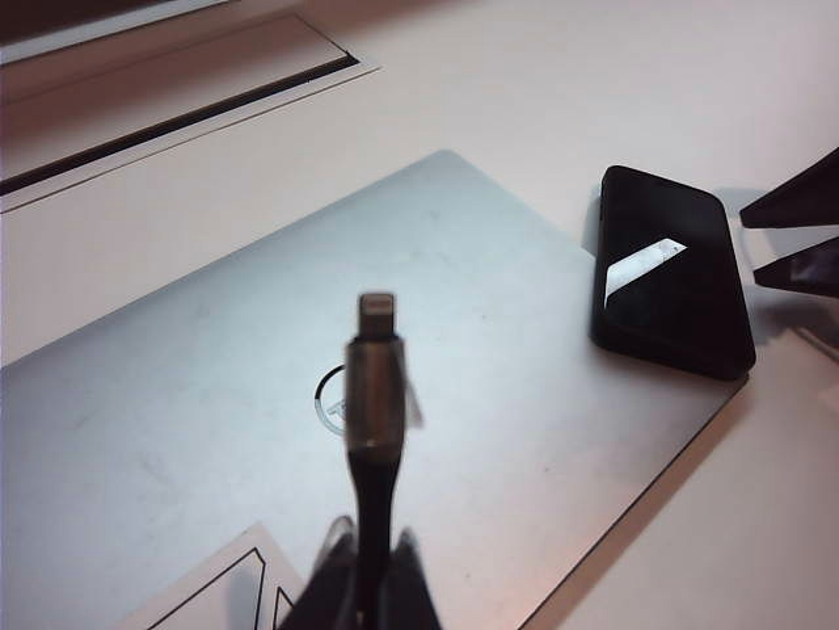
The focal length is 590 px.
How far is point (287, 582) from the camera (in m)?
0.224
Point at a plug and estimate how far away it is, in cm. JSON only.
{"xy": [376, 316], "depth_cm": 9.3}
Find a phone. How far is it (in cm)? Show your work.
Position in the image: (669, 271)
Edges: (595, 266), (739, 279)
Size in the image = sqrt((739 - 595)^2 + (279 - 266)^2) = 145 px
Physical size: about 8.5 cm
Distance from the camera = focal length * physical size / size in the image = 590 * 8.5 / 145 = 34.6 cm
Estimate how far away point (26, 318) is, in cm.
30.9
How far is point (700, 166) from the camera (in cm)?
43.9
